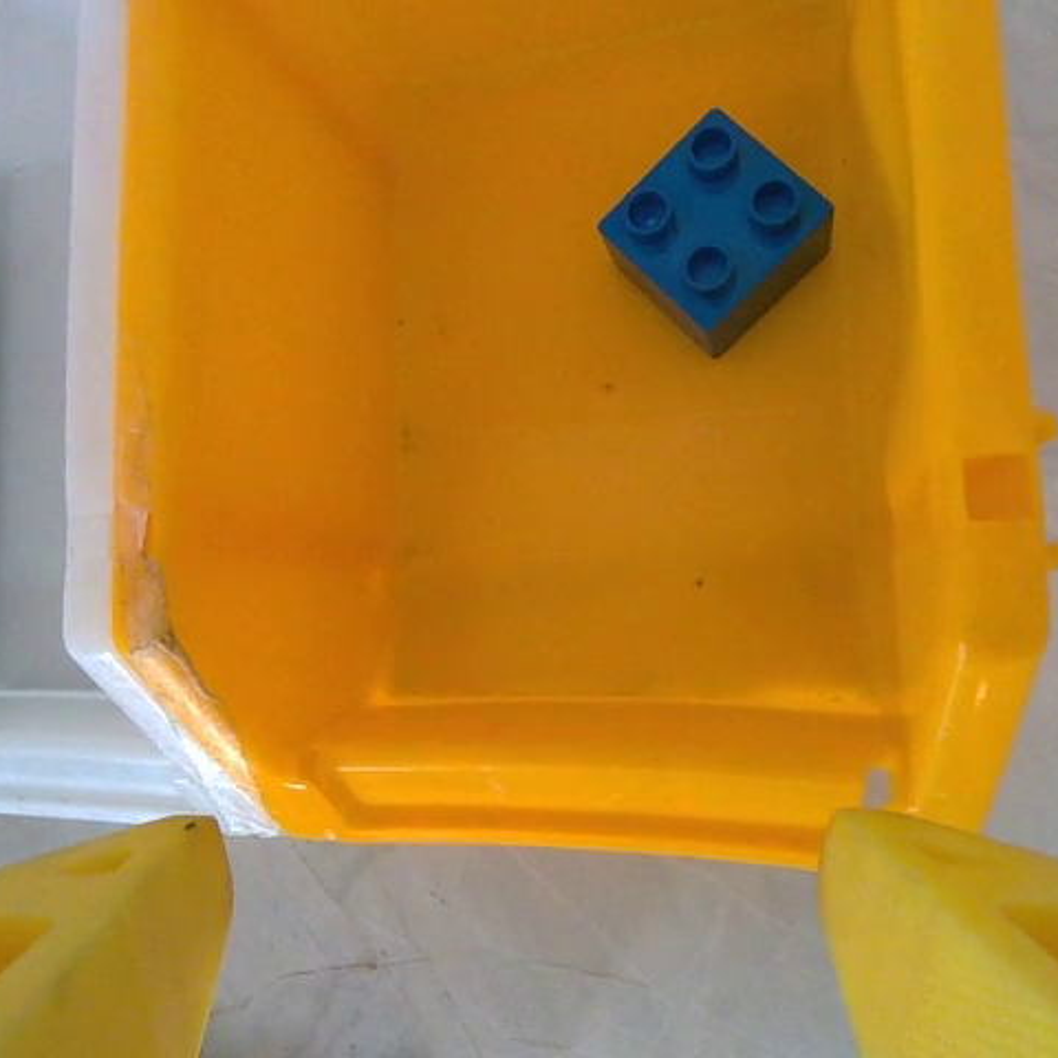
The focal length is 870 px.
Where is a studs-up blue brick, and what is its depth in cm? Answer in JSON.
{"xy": [721, 230], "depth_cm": 16.0}
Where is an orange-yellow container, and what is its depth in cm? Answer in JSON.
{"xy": [477, 563], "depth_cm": 18.7}
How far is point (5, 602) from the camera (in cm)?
22.7
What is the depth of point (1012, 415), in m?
0.093
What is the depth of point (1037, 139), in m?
0.164
